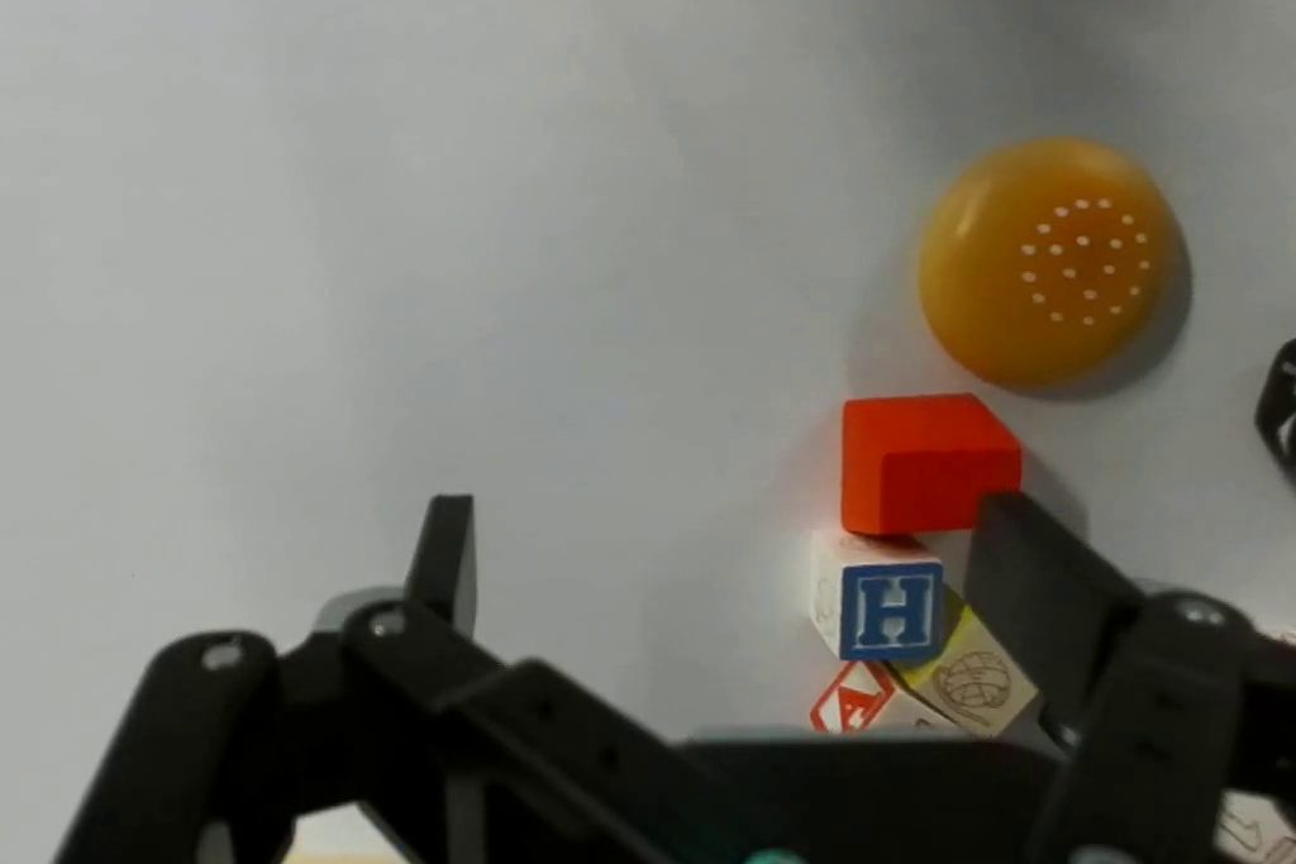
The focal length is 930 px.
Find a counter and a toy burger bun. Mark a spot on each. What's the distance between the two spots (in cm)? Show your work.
Counter: at (118, 268), depth ≈ 26.6 cm
Toy burger bun: at (1051, 262), depth ≈ 24.9 cm
Offset across the image ≈ 25.8 cm
Depth offset = 26.6 - 24.9 = 1.7 cm
Straight-line distance = sqrt(offset across the image^2 + depth offset^2) = sqrt(25.8^2 + 1.7^2) = 25.9 cm
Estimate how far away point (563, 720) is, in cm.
9.0
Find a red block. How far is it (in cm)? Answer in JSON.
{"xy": [928, 466], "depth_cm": 24.6}
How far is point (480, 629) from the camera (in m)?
0.29
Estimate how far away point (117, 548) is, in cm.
28.5
